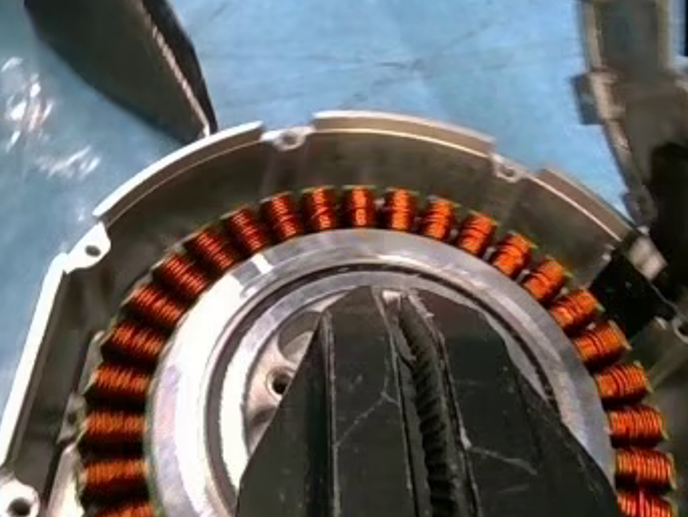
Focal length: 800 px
depth reading for the surface at (298,57) ... 0.171 m
the surface at (276,214) z distance from camera ... 0.113 m
the surface at (628,33) depth (from camera) ... 0.106 m
